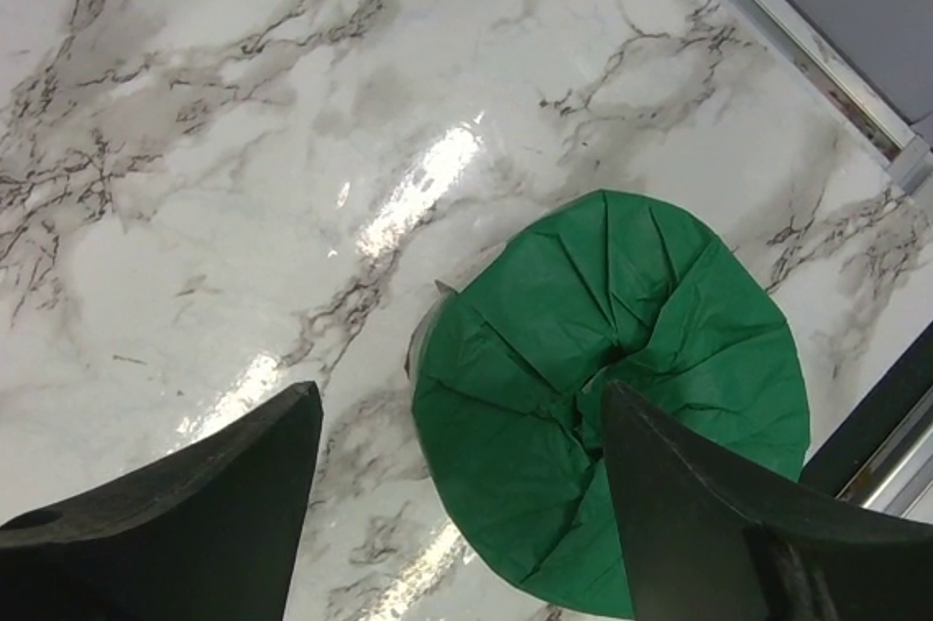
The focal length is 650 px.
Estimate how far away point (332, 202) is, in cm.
27.5
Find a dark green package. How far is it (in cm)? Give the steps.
Pixel: (616, 288)
Opposite edges: (457, 523), (749, 278)
Apparent size = √((749 - 457)² + (523 - 278)²) = 381 px
Actual size ≈ 10.3 cm
Distance from the camera = focal length × actual size / apparent size = 650 × 10.3 / 381 = 17.6 cm
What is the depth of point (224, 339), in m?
0.273
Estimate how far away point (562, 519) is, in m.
0.174
